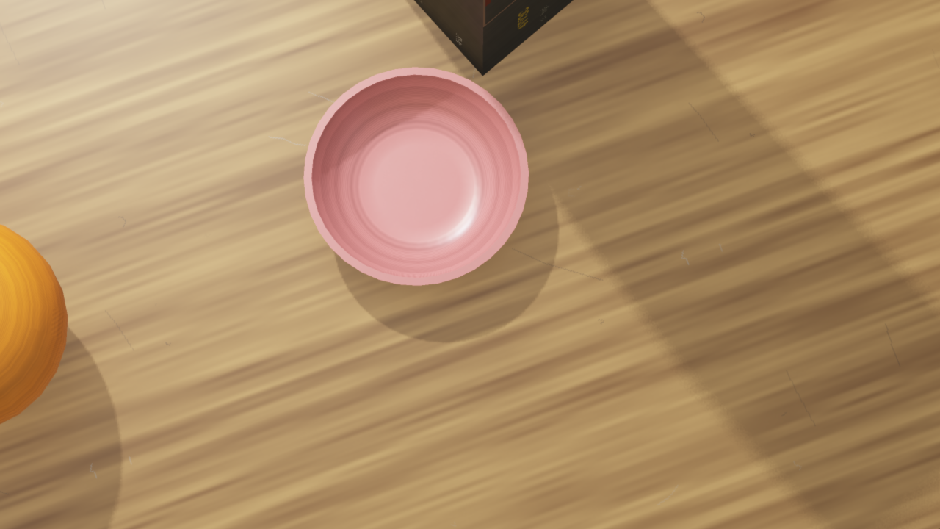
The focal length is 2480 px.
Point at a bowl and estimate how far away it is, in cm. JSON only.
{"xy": [416, 176], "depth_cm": 96.2}
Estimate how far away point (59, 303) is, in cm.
91.1
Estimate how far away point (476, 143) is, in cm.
96.3
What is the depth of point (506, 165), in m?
0.955
